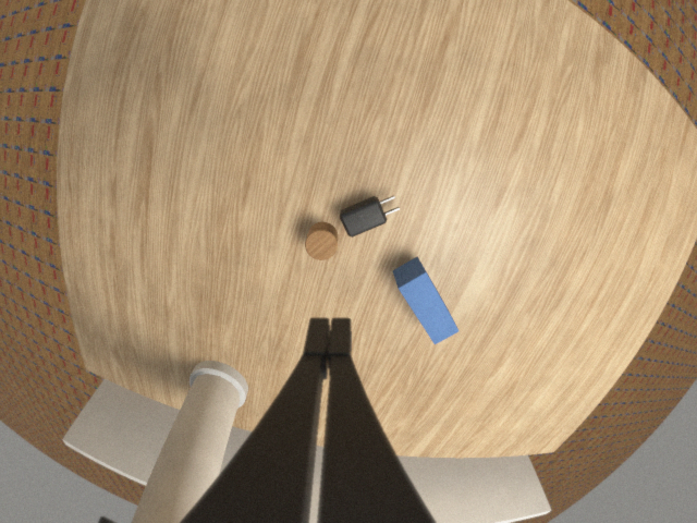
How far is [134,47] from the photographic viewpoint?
23.7 centimetres

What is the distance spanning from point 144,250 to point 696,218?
0.906 m

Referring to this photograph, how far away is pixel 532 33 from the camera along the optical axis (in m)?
0.238

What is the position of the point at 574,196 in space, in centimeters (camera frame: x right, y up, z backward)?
(28.0, 8.0, -31.4)

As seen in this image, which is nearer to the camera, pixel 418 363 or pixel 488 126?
pixel 488 126

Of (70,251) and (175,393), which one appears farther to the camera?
(175,393)

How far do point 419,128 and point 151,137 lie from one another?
0.289 m

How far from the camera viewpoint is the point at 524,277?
0.358 m

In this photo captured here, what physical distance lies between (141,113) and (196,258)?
0.184 meters

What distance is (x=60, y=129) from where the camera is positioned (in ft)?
0.866

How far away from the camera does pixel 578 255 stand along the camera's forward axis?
347mm

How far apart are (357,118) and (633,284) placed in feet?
1.655

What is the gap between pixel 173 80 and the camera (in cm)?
25.9

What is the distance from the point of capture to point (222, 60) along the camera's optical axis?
0.255 metres

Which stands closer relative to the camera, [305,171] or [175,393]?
[305,171]

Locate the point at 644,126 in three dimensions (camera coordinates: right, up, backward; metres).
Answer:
(0.411, 0.187, -0.269)

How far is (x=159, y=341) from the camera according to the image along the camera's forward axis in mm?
395

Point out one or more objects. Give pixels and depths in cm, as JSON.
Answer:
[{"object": "cylinder", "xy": [321, 241], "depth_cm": 30.6}, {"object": "block", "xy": [425, 300], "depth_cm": 32.0}, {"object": "charger", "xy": [365, 216], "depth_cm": 30.1}]
